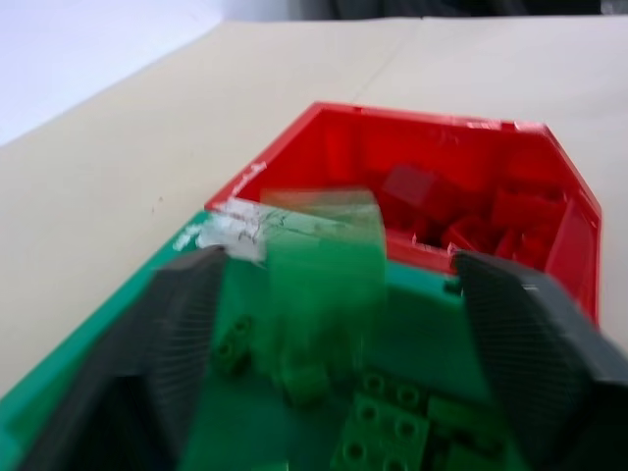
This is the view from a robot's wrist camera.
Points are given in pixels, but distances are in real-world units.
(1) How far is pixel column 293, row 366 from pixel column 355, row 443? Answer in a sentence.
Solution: The distance from pixel column 293, row 366 to pixel column 355, row 443 is 4.2 cm.
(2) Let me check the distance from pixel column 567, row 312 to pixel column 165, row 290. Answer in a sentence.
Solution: The Euclidean distance from pixel column 567, row 312 to pixel column 165, row 290 measures 7.2 cm.
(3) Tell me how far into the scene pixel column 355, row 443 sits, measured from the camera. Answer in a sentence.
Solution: Along the camera's viewing axis, pixel column 355, row 443 is 15.5 cm out.
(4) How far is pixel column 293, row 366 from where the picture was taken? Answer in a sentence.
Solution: The camera is separated from pixel column 293, row 366 by 17.9 cm.
